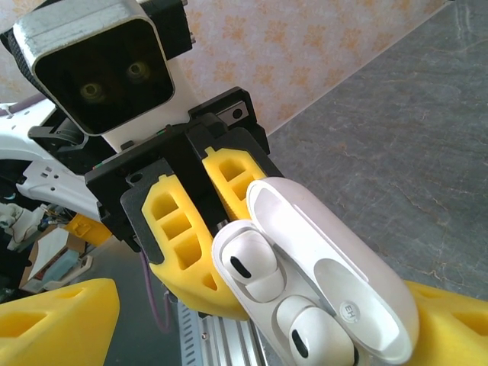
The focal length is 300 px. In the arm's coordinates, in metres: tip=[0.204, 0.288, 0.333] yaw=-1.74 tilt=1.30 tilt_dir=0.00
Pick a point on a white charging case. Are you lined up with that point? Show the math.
White charging case: pixel (329, 267)
Where the gripper would land if it went straight down: (248, 292)
Offset right in the picture ≈ 0.028 m
Offset up in the picture ≈ -0.002 m
Picture right, in the arm's axes = (cos(yaw), sin(yaw)) = (cos(-1.74), sin(-1.74)) = (-0.168, -0.986)
Picture up, in the arm's axes = (-sin(yaw), cos(yaw)) = (0.986, -0.168)
Move = offset right × picture right + offset up × picture up = 0.028 × (-0.168, -0.986) + (-0.002) × (0.986, -0.168) = (-0.007, -0.027) m
Target = tip + move = (0.204, 0.288) + (-0.007, -0.027) = (0.197, 0.261) m
Distance to move = √((-0.007)² + (-0.027)²) = 0.028 m
Lined up (within 0.02 m)? 0.028 ≥ 0.02, so no
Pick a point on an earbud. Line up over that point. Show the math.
Earbud: pixel (248, 257)
Where the gripper would land if it went straight down: (248, 292)
Offset right in the picture ≈ 0.008 m
Offset up in the picture ≈ 0.003 m
Picture right, in the arm's axes = (cos(yaw), sin(yaw)) = (cos(-1.74), sin(-1.74)) = (-0.168, -0.986)
Picture up, in the arm's axes = (-sin(yaw), cos(yaw)) = (0.986, -0.168)
Move = offset right × picture right + offset up × picture up = 0.008 × (-0.168, -0.986) + 0.003 × (0.986, -0.168) = (0.002, -0.008) m
Target = tip + move = (0.204, 0.288) + (0.002, -0.008) = (0.206, 0.280) m
Distance to move = √(0.002² + (-0.008)²) = 0.008 m
Lined up already (within 0.02 m)? 0.008 < 0.02, so yes
